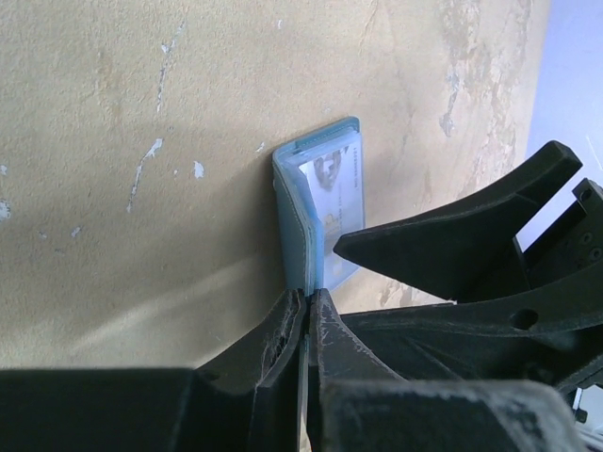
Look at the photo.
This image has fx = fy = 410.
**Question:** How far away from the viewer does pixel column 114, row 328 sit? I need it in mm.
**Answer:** 162 mm from the camera.

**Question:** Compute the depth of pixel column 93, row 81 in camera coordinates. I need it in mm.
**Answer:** About 139 mm from the camera.

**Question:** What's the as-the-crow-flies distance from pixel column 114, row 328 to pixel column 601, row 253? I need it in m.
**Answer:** Around 0.194 m, point to point.

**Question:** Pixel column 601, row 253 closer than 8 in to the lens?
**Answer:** yes

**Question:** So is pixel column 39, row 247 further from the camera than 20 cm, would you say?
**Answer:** no

